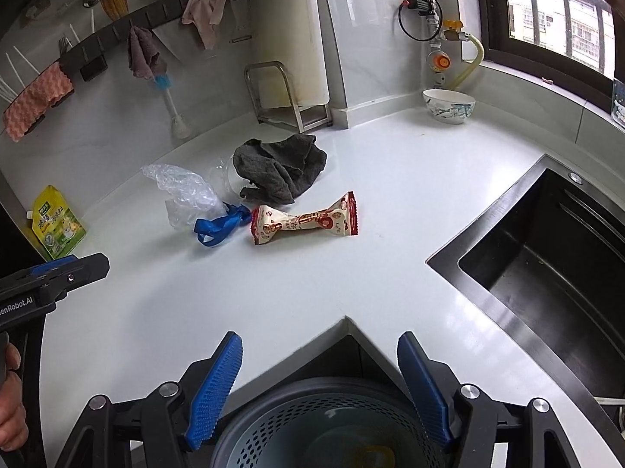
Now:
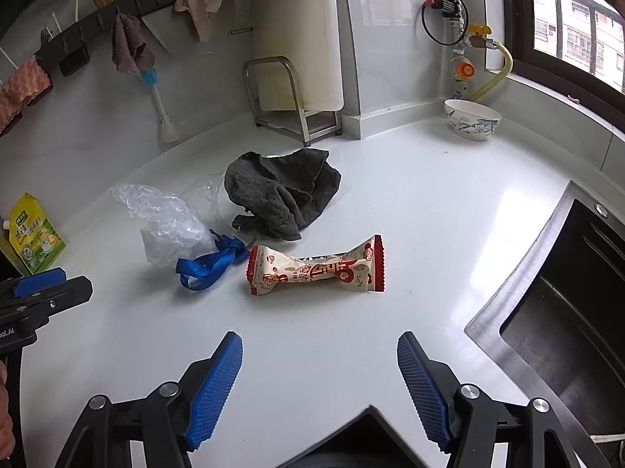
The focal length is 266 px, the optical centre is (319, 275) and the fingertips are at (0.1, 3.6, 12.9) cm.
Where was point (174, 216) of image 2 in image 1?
[194, 186]
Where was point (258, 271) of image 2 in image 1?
[259, 223]
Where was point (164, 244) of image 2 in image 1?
[185, 210]
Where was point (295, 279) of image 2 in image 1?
[288, 227]
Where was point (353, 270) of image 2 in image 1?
[332, 218]
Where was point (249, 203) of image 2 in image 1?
[252, 175]
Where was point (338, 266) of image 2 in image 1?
[320, 215]
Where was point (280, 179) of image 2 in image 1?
[277, 159]
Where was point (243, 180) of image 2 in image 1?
[247, 158]
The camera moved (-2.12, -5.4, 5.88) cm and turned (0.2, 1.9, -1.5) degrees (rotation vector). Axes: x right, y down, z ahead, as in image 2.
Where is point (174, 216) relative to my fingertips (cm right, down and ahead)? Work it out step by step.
In image 1: (194, 186)
Lens distortion: too large to triangulate
Estimated depth ≈ 22.0 cm
Right of the camera ≈ -13.7 cm
Down from the camera ≈ -5.6 cm
Offset = (right, down, depth) − fingertips = (-13.7, -5.6, 22.0) − (0.1, 3.6, 12.9) = (-13.8, -9.2, 9.1) cm
Is that point where the fingertips would close? no
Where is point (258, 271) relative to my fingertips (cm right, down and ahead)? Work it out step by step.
In image 1: (259, 223)
Lens distortion: small
Without the rotation = (259, 223) rotated by (-0.2, -1.9, 1.5) degrees = (251, 222)
Shift in y = 222 − 271 = -49 px
Pixels from centre = 222 − 275 = -53 px
Depth = (focal length × move down − pixels from centre × move ahead) ÷ shift = (266 × (-5.4) − (-53) × 5.88) ÷ (-49) = (-1436.4 − (-311.64)) ÷ (-49) = -1124.76 ÷ (-49) = 23.0 cm
Right of the camera ≈ -5.5 cm
Down from the camera ≈ -0.3 cm
Offset = (right, down, depth) − fingertips = (-5.5, -0.3, 23.0) − (0.1, 3.6, 12.9) = (-5.6, -3.9, 10.1) cm
Is that point where the fingertips would close? no
